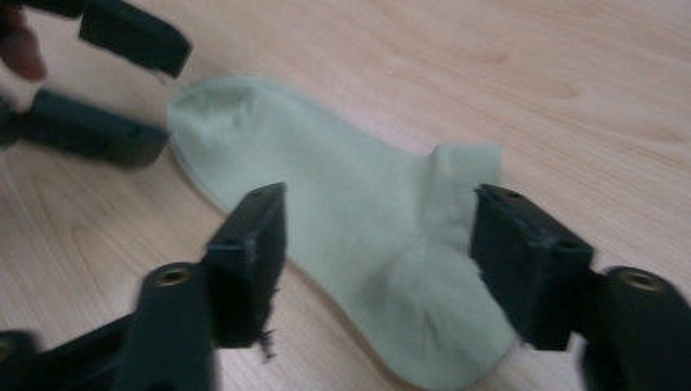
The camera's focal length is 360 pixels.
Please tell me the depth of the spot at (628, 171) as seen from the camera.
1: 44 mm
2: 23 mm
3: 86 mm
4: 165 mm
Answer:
4
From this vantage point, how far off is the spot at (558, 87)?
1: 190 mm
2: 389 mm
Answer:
1
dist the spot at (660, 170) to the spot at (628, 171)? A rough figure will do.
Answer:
14 mm
